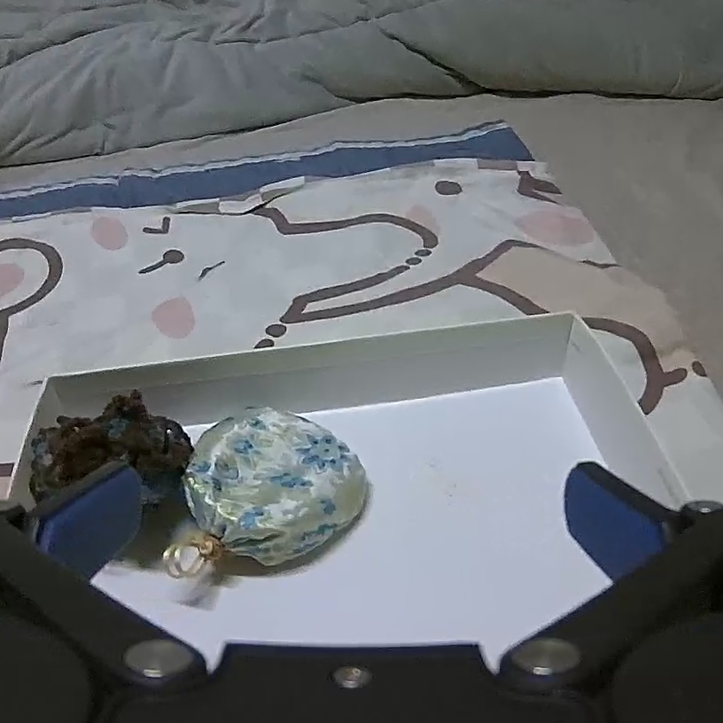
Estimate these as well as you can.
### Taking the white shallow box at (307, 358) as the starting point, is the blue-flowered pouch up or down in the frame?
down

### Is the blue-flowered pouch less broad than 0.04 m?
No

